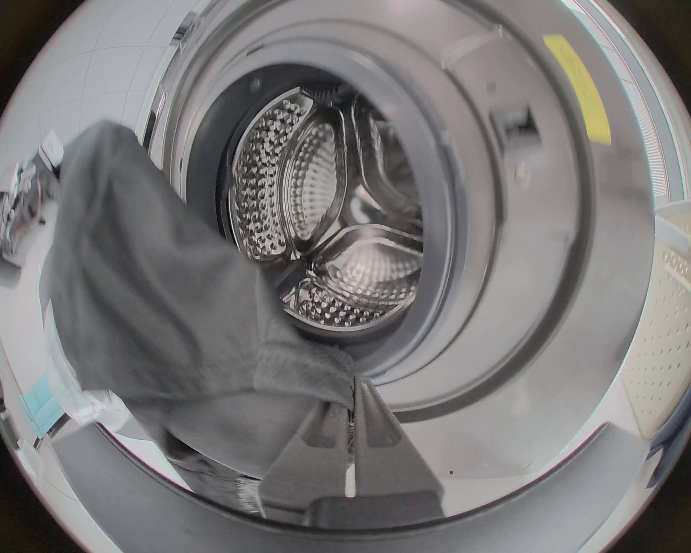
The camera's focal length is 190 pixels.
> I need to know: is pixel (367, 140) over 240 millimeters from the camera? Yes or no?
yes
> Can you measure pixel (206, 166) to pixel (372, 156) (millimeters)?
300
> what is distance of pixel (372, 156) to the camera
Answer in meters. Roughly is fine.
0.34
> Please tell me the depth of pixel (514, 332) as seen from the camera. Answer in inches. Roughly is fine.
4
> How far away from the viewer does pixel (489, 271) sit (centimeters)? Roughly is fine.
9
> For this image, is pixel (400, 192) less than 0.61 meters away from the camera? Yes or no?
yes
